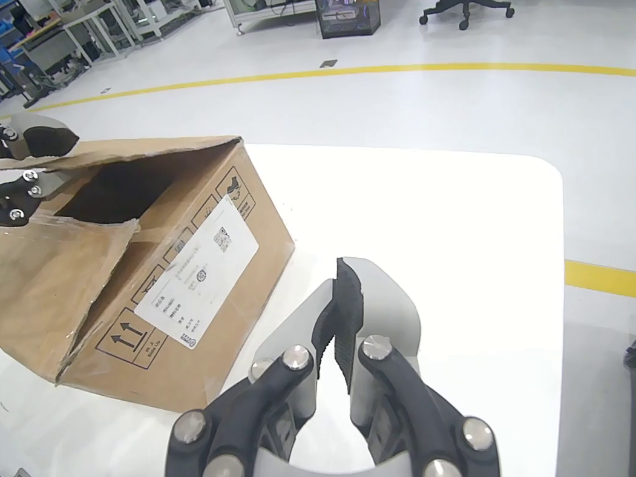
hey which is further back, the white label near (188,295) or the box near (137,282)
white label
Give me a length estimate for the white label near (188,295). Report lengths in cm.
12.5
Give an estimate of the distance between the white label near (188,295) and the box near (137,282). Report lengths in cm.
4.9
